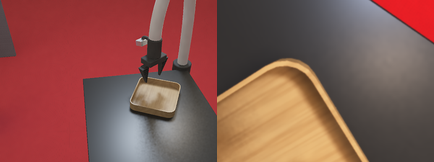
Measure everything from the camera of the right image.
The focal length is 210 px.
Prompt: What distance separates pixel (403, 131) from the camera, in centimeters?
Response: 20.7 cm

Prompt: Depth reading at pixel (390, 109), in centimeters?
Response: 20.1 cm

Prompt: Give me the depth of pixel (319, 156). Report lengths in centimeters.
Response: 20.0 cm

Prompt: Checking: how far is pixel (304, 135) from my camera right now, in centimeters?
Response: 19.5 cm

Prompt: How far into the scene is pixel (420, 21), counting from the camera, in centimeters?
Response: 105.0 cm

